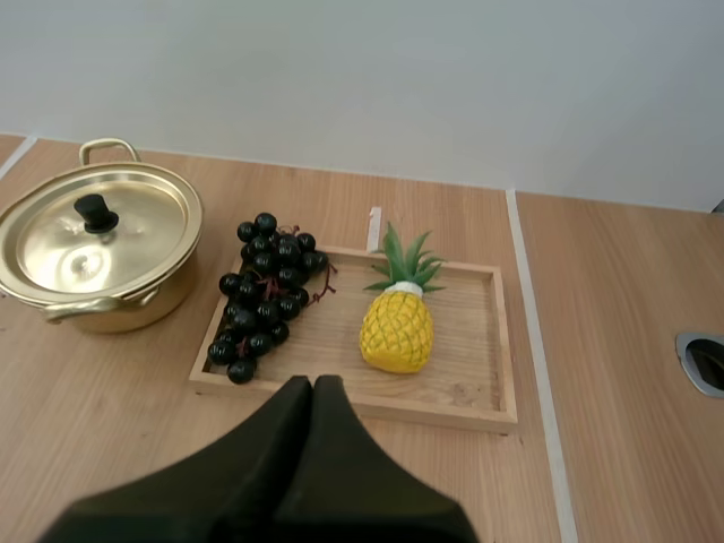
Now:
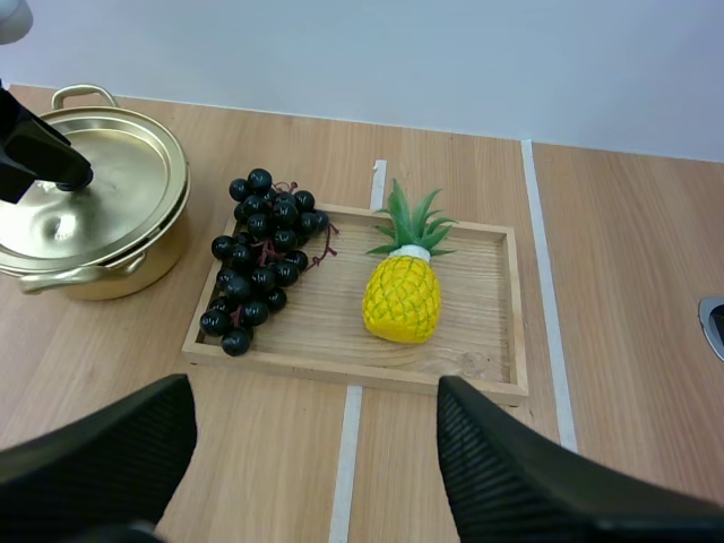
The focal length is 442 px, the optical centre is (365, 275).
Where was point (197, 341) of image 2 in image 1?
[203, 370]
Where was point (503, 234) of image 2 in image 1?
[491, 273]
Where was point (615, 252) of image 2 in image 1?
[596, 291]
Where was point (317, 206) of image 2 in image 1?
[317, 247]
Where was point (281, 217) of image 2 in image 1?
[284, 256]
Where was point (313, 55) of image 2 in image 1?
[316, 114]
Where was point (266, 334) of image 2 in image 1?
[269, 365]
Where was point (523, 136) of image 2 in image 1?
[507, 186]
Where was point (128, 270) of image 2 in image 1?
[142, 303]
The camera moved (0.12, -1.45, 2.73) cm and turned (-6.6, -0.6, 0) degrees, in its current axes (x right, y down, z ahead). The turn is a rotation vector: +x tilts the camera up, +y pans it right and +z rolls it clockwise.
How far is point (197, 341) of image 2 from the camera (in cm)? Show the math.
Same point in image 1: (203, 370)
Lens distortion: small
Without the rotation = (203, 370) rotated by (6.6, 0.6, 0) degrees = (211, 318)
Parallax in y = 318 − 341 = -23 px
Pixels from centre = 318 − 275 = 43 px
Depth = (focal length × move down − pixels from centre × move ahead) ÷ parallax = (442 × (-1.45) − 43 × 2.73) ÷ (-23) = (-640.9 − 117.39) ÷ (-23) = -758.29 ÷ (-23) = 33.0 cm
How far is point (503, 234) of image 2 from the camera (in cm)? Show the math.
Same point in image 1: (491, 273)
Lens distortion: small
Without the rotation = (491, 273) rotated by (6.6, 0.6, 0) degrees = (497, 222)
Parallax in y = 222 − 234 = -12 px
Pixels from centre = 222 − 275 = -53 px
Depth = (focal length × move down − pixels from centre × move ahead) ÷ parallax = (442 × (-1.45) − (-53) × 2.73) ÷ (-12) = (-640.9 − (-144.69)) ÷ (-12) = -496.21 ÷ (-12) = 41.4 cm
